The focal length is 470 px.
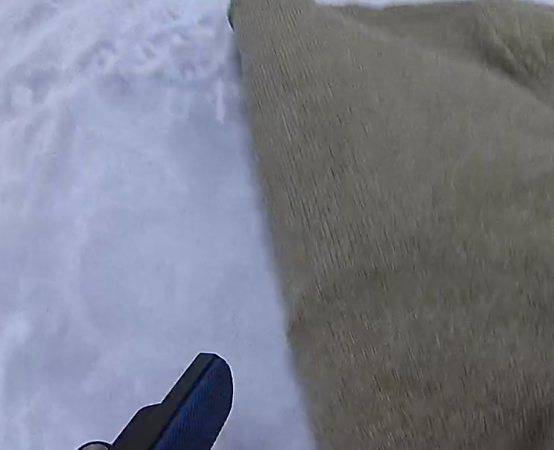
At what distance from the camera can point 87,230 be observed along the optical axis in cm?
21.9

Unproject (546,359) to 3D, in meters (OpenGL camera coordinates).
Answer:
(0.094, -0.050, -0.141)

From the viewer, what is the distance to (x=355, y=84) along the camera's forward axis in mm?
199

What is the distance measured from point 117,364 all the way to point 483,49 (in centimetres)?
23.9

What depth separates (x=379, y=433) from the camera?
14.4 cm

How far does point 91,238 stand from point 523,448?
8.13 inches

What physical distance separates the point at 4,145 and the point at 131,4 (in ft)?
0.443

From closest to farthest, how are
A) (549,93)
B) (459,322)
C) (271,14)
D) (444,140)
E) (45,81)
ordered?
(459,322)
(444,140)
(549,93)
(271,14)
(45,81)

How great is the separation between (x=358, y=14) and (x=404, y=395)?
0.715ft

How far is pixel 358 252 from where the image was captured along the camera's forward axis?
17.0cm

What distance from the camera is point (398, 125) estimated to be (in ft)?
0.611

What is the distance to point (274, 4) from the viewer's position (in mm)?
239

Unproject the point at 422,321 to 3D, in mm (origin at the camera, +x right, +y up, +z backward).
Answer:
(50, -34, -156)

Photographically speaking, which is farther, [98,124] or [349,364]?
[98,124]

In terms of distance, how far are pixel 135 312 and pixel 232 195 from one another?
69mm

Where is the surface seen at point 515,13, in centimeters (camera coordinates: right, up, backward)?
(13.2, 12.6, -22.4)

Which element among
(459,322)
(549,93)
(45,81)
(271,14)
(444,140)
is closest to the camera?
(459,322)

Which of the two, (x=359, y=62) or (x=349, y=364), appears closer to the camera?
(x=349, y=364)

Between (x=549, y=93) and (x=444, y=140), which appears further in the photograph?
(x=549, y=93)

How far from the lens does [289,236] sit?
0.608 feet

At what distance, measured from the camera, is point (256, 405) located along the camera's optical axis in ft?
0.548

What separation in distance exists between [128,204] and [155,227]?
21mm

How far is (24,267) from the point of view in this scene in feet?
0.701
